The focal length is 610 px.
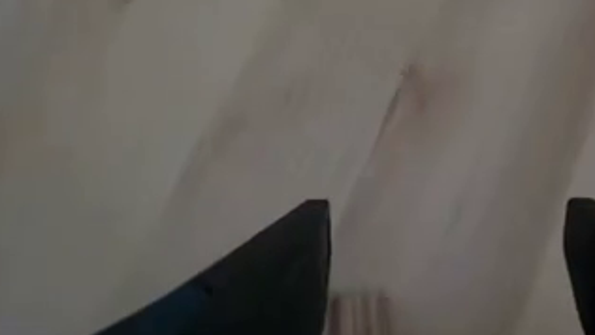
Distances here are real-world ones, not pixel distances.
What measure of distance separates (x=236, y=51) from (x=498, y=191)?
3.33 inches

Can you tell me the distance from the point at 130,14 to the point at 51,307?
8.8 centimetres

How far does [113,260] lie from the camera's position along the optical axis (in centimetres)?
16.6

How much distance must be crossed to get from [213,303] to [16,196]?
0.423ft

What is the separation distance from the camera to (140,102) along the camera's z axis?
0.182m

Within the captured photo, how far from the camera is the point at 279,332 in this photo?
0.255 ft

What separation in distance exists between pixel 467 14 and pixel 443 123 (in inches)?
1.37

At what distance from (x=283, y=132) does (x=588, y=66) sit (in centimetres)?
8.4

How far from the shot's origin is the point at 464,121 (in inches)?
6.15

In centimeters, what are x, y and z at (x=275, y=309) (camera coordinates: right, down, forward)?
(-0.2, 1.7, 7.5)

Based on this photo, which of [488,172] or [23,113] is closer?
[488,172]

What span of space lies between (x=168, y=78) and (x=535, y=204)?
10.8 cm

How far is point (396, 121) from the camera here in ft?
0.528

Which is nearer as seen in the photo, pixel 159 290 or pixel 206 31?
pixel 159 290

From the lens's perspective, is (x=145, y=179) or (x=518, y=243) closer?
(x=518, y=243)

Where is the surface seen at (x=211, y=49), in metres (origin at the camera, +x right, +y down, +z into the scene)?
(-0.025, -0.035, 0.183)

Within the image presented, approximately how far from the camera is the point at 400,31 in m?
0.170

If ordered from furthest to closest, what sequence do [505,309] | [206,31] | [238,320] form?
[206,31] → [505,309] → [238,320]

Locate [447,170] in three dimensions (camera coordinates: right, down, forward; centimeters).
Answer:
(3.8, 0.1, 15.3)

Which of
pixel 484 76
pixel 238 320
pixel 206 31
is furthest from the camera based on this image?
pixel 206 31

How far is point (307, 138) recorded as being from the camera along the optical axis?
16.5cm

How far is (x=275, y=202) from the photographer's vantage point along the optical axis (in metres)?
0.161

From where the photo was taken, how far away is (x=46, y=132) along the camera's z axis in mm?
186
